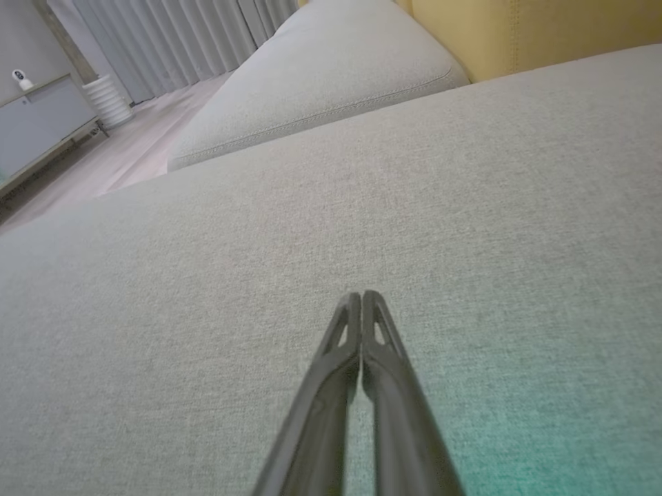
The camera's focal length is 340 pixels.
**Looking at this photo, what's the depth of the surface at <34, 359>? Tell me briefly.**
8.4 in from the camera.

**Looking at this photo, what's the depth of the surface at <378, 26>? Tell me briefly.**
32.0 in from the camera.

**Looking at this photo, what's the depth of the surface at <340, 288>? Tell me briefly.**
6.6 in from the camera.

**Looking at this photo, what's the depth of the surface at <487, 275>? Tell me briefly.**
5.7 in from the camera.

